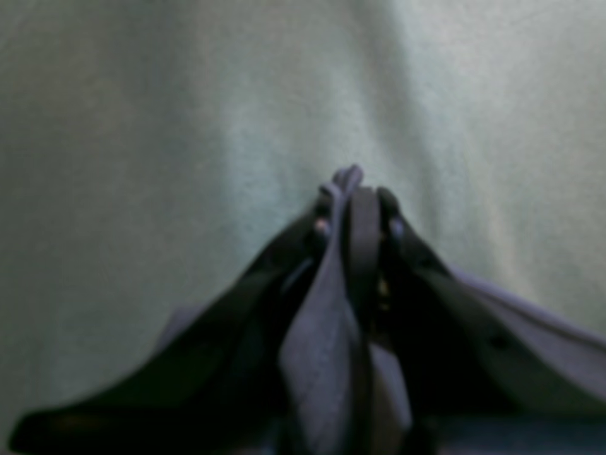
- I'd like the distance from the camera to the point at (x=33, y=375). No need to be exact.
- 4 inches
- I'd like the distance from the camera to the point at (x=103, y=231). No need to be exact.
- 5 inches
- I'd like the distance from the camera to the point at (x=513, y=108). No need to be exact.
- 5 inches
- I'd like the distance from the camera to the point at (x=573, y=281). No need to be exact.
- 5 inches
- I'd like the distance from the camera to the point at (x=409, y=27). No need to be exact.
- 5 inches
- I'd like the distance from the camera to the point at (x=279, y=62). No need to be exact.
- 5 inches
